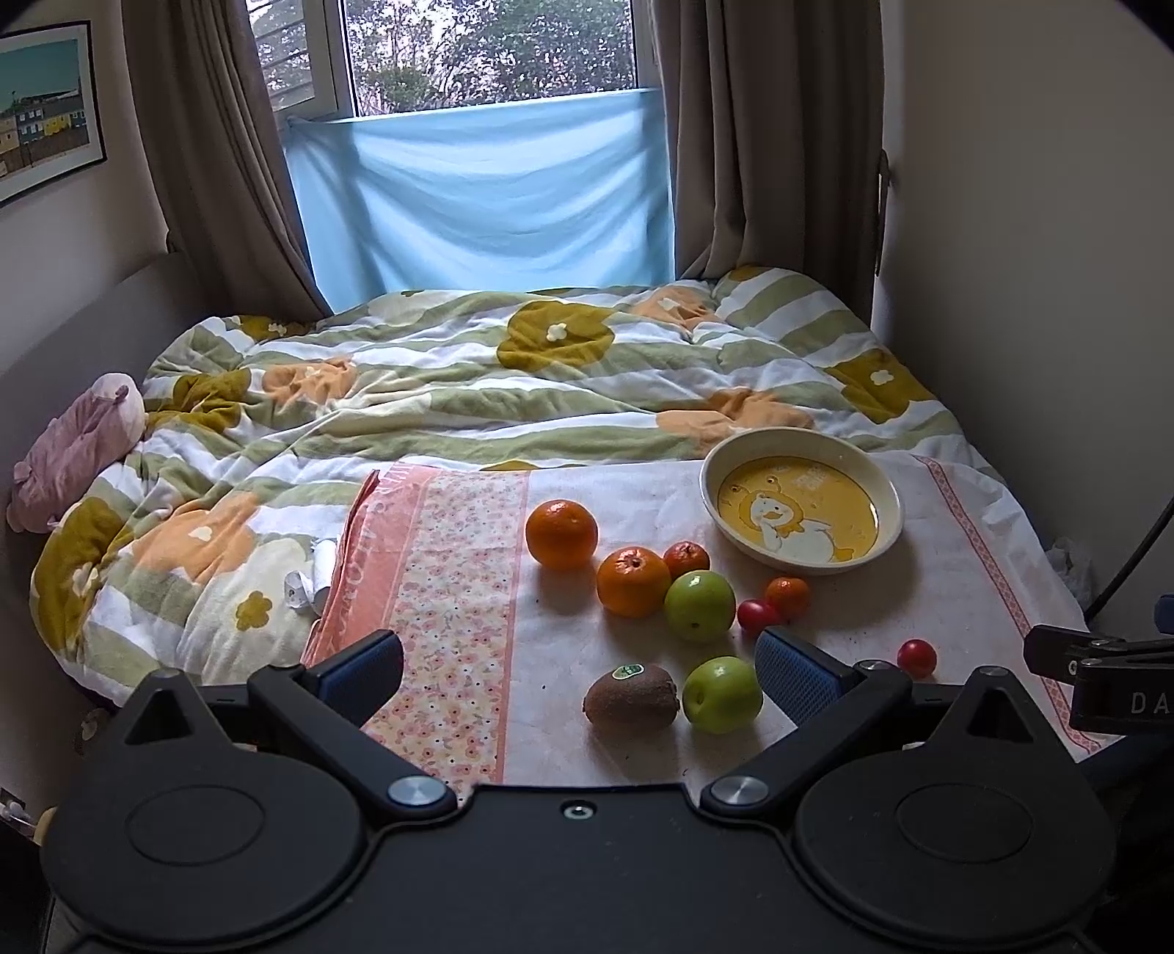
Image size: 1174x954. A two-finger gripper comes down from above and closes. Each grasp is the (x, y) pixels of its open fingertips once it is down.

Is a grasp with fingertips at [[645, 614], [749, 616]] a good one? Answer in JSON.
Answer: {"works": true}

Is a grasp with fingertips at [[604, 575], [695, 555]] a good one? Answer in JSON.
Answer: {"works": false, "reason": "misses"}

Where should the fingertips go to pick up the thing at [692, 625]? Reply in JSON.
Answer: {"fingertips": [[652, 610], [745, 623]]}

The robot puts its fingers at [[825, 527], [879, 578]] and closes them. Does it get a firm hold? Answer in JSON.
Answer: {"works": true}

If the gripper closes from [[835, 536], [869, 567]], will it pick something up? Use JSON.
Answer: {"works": false, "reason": "too_narrow"}

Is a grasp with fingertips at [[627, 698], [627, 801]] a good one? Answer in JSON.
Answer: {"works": false, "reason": "finger_hits_object"}

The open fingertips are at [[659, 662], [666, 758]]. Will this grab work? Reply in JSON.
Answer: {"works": true}

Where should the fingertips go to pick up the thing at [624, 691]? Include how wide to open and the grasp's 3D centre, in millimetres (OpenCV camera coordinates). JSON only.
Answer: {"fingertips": [[633, 658], [640, 764]], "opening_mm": 85, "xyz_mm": [40, 138, 361]}

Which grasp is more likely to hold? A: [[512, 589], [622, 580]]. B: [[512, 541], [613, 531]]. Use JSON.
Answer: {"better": "B", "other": "misses"}

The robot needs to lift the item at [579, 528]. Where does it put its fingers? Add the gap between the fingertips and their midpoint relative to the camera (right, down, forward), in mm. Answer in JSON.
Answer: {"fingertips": [[521, 537], [608, 543]], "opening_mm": 77, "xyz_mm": [-12, 27, 473]}

